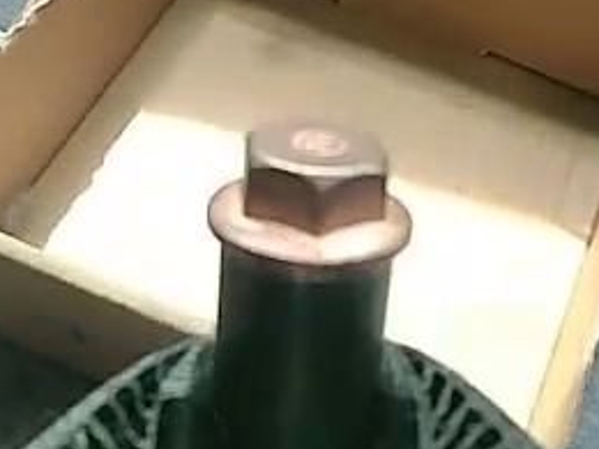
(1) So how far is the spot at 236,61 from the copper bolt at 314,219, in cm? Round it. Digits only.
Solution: 23
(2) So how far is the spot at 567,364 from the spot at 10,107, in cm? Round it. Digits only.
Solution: 15
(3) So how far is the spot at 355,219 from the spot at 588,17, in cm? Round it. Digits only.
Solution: 22
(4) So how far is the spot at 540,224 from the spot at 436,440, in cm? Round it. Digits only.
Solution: 20
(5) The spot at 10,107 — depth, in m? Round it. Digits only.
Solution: 0.27
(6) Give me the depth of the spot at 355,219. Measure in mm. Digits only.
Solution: 101
